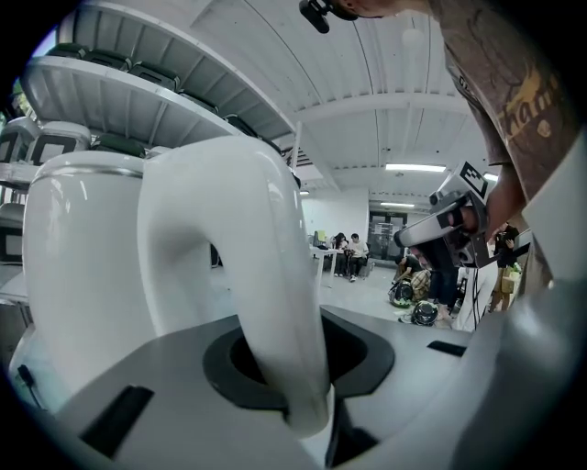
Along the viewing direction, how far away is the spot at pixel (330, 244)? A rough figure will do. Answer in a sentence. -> The camera depth at the spot at pixel (330, 244) is 4.4 m.
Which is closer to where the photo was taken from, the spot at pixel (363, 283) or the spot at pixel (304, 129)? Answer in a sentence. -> Looking at the spot at pixel (363, 283) and the spot at pixel (304, 129), the camera sits closer to the spot at pixel (304, 129).
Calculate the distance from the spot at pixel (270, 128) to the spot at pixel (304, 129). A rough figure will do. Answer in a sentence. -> A straight line from the spot at pixel (270, 128) to the spot at pixel (304, 129) would be 1.5 m long.
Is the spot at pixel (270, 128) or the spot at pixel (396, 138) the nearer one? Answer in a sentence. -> From the camera's viewpoint, the closer of the spot at pixel (270, 128) and the spot at pixel (396, 138) is the spot at pixel (270, 128).
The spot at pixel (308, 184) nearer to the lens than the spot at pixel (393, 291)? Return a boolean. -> false
